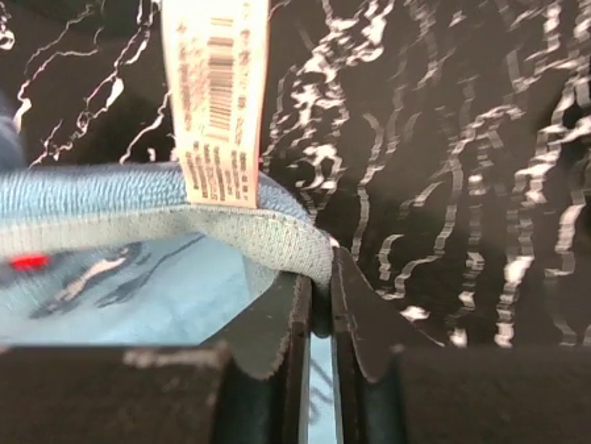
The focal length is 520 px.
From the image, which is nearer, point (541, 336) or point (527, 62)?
point (541, 336)

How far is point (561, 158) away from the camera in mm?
458

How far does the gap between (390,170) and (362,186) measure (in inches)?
1.14

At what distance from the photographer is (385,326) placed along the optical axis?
0.088 metres

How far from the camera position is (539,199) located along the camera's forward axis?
446 millimetres

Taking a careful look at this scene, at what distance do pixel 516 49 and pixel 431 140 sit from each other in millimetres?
138

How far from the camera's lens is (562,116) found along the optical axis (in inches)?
18.41

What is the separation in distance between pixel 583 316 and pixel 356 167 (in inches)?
9.09

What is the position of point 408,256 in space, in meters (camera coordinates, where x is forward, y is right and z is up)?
(0.423, 0.094, -0.028)

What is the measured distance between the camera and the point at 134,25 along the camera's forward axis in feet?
1.467

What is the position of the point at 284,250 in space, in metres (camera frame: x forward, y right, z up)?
(0.127, -0.002, -0.007)

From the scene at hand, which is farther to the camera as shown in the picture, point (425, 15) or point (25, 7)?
point (425, 15)

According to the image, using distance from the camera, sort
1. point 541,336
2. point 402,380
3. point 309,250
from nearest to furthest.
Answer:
point 402,380 → point 309,250 → point 541,336

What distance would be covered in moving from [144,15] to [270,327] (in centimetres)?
43.2

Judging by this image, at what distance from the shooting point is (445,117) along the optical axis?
0.456 m

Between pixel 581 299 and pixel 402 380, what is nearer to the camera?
pixel 402 380

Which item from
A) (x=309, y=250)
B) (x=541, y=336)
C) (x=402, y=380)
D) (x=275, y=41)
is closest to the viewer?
(x=402, y=380)

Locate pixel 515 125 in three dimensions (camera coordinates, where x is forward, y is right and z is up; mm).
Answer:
(460, 203, 89)

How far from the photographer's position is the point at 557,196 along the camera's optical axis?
44.8 cm

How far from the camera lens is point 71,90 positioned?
42.9 cm

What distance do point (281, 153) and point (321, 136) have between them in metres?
0.039

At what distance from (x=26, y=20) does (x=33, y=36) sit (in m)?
0.017

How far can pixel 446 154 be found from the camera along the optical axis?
0.447 m
